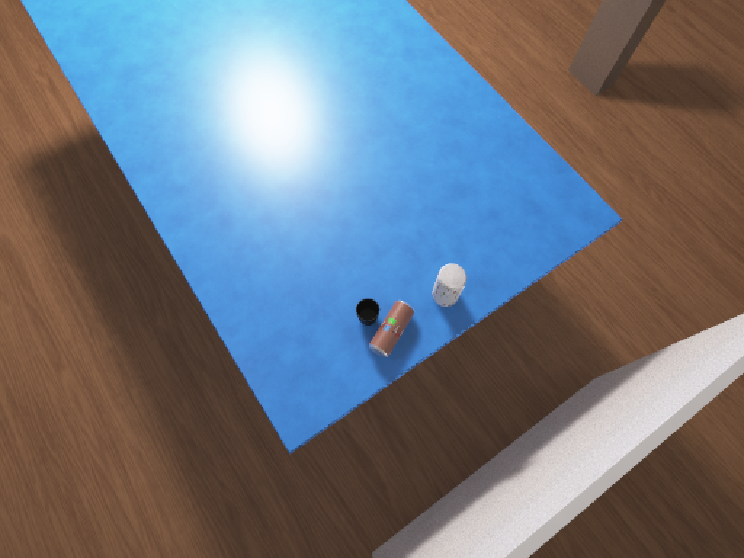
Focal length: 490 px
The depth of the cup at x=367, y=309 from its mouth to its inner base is 54 millimeters.
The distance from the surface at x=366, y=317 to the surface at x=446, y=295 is 203 millimeters.
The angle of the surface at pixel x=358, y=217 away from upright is 90 degrees.
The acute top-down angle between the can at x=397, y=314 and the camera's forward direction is 30 degrees.
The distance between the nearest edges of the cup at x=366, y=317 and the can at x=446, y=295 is 142 millimeters.
